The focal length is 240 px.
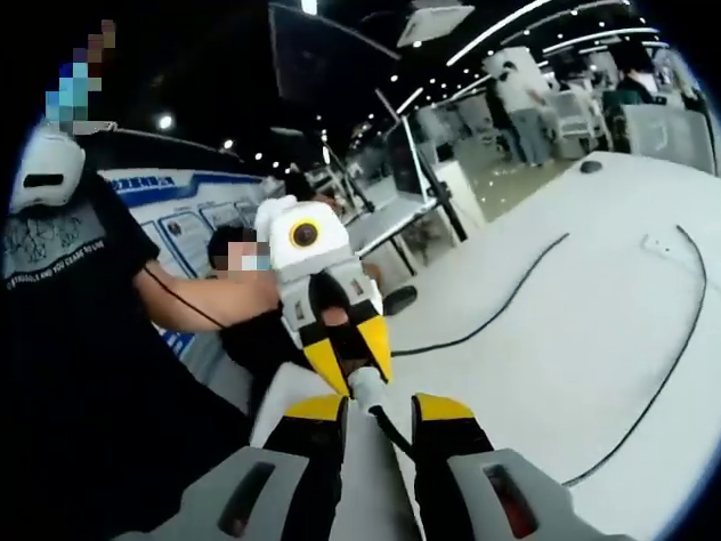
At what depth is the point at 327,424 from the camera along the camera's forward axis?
7.6 centimetres

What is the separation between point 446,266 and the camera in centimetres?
60.2

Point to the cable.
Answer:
(388, 432)

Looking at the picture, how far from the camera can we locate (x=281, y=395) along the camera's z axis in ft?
1.054

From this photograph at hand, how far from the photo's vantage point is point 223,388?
51.08 inches

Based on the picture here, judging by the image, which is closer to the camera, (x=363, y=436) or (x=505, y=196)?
(x=363, y=436)

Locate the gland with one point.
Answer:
[366,386]

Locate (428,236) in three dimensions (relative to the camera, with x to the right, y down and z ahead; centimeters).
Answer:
(76.0, -38.2, 262.4)

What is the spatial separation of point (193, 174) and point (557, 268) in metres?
2.980

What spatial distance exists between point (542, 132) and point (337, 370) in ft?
11.692

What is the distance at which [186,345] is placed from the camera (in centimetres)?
117.4

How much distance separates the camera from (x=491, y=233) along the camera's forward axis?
0.594 m

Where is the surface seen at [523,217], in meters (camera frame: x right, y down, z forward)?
(0.452, -0.154, 0.554)

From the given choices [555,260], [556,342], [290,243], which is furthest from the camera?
[555,260]

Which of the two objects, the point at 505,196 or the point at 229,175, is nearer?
the point at 505,196

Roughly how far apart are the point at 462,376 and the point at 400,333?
0.191 meters

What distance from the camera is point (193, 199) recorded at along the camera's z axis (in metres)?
1.925

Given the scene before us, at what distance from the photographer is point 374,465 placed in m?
0.274

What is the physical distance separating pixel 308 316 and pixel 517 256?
18.69 inches
